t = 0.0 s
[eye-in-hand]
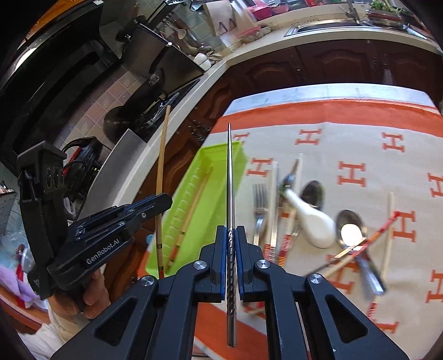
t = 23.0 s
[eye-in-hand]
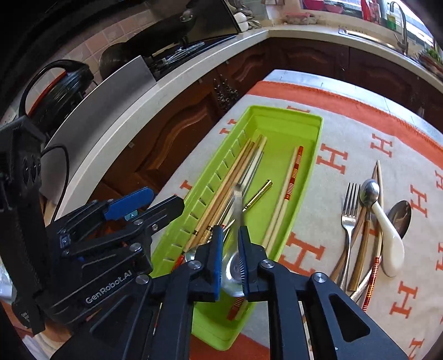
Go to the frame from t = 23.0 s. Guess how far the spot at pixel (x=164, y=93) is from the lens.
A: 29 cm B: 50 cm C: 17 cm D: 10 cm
A
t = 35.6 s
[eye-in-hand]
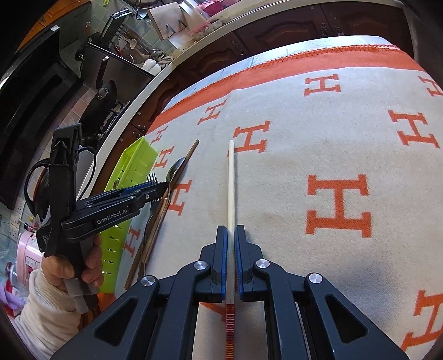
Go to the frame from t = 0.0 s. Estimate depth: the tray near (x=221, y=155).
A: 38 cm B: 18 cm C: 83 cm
A
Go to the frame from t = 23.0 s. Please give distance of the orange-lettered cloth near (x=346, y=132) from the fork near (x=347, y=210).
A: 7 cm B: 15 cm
B
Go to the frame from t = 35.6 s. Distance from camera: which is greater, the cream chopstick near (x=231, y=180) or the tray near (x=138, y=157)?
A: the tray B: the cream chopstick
A
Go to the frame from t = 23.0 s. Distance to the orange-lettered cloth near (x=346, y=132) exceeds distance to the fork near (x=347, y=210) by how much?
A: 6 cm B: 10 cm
A
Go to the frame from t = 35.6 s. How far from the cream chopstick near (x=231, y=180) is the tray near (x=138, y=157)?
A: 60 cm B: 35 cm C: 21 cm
C
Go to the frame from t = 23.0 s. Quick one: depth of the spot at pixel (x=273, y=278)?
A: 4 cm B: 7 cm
B
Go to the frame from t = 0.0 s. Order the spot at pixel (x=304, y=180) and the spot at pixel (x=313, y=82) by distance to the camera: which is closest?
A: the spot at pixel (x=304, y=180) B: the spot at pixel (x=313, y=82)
A
